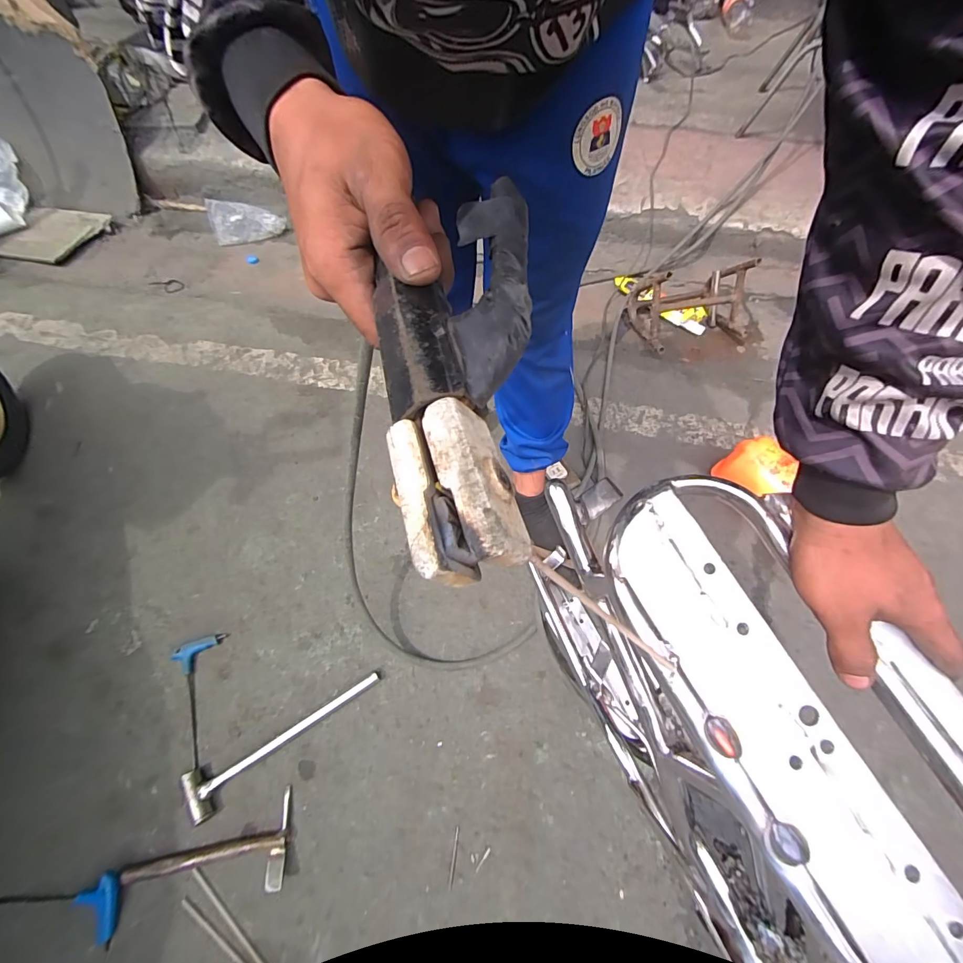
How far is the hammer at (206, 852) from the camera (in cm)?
60.8
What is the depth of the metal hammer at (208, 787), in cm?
68.0
